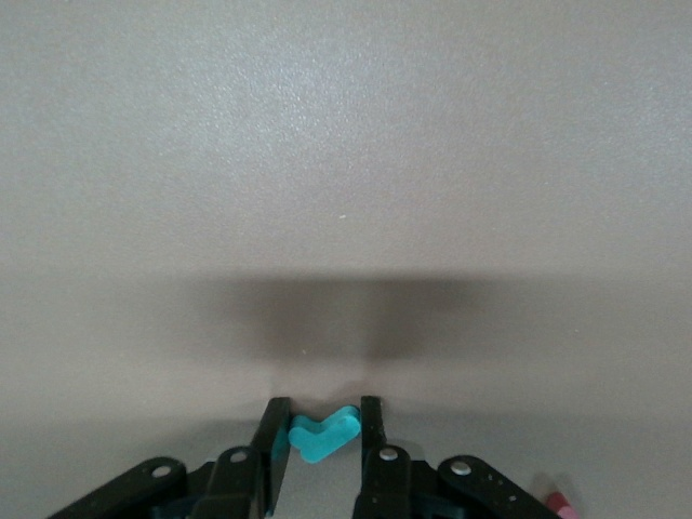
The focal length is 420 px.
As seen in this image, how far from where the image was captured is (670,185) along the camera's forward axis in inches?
5.89

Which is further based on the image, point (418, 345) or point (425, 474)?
point (418, 345)

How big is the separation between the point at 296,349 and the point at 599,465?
0.421 feet

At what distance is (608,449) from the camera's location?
16.4cm

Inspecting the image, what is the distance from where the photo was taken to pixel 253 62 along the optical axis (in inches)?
5.50

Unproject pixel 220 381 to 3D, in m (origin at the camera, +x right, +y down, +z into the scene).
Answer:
(-0.048, 0.043, 0.155)

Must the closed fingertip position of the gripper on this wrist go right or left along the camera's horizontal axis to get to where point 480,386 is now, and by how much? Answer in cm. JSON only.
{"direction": "right", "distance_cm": 6.0}

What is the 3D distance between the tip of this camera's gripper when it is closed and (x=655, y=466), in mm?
133

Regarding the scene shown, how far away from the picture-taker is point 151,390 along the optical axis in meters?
0.155

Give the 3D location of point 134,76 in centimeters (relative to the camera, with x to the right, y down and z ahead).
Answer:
(-7.2, -6.3, 13.9)

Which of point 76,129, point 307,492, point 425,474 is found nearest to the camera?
point 425,474

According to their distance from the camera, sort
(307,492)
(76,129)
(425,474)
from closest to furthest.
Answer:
(425,474) → (76,129) → (307,492)

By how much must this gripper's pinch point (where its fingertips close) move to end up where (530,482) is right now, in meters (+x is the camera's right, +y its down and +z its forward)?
(0.082, 0.024, 0.000)

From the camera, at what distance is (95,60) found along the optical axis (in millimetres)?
138

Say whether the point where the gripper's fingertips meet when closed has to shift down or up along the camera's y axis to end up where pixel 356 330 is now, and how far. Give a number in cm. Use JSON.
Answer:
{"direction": "up", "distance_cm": 3.8}

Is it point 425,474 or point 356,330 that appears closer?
point 425,474

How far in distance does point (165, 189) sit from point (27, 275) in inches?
2.31

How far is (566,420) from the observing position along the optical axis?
0.161 meters

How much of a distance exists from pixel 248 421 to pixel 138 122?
113mm

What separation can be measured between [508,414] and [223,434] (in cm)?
10.9

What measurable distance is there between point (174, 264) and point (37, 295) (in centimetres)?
5.1

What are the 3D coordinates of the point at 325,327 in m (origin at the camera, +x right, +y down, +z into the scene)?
(-0.009, 0.023, 0.153)

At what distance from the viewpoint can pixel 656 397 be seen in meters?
0.161

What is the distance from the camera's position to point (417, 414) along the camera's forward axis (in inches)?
6.26

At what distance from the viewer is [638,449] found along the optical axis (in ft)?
0.538

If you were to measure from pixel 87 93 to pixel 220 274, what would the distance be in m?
0.075
